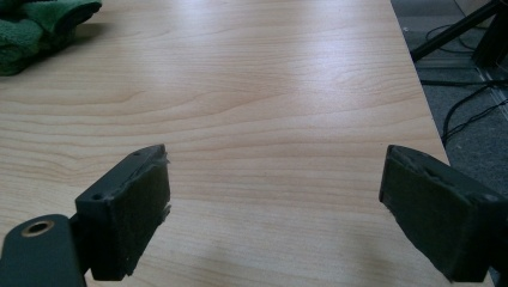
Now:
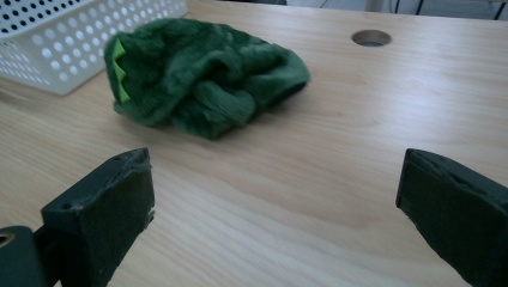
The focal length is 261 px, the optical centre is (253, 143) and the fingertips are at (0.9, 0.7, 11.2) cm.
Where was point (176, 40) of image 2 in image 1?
out of view
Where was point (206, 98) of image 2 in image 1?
out of view
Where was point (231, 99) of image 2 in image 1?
[7, 25]
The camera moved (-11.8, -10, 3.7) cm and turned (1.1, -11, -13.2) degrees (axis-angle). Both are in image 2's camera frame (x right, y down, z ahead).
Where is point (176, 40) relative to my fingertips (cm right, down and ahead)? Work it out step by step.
Same point in image 1: out of view, so can't triangulate
Estimated depth ≈ 23.3 cm
Right of the camera = (x − centre x) × depth ÷ focal length = (176 − 253) × 23.3 ÷ 261 = -6.9 cm
Down from the camera = (y − centre y) × depth ÷ focal length = (40 − 143) × 23.3 ÷ 261 = -9.2 cm
From the fingertips = (right, down, depth) − fingertips = (-6.9, -9.2, 23.3) − (0.9, 0.7, 11.2) = (-7.8, -9.9, 12.1) cm
If I closed now, would that point be between the fingertips? no
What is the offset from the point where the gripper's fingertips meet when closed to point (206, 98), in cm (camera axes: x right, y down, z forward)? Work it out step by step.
Same point in image 1: out of view, so can't triangulate
Estimated depth ≈ 22.4 cm
Right of the camera = (x − centre x) × depth ÷ focal length = (206 − 253) × 22.4 ÷ 261 = -4.0 cm
Down from the camera = (y − centre y) × depth ÷ focal length = (98 − 143) × 22.4 ÷ 261 = -3.9 cm
From the fingertips = (right, down, depth) − fingertips = (-4.0, -3.9, 22.4) − (0.9, 0.7, 11.2) = (-4.9, -4.6, 11.2) cm
If I closed now, would that point be between the fingertips? no
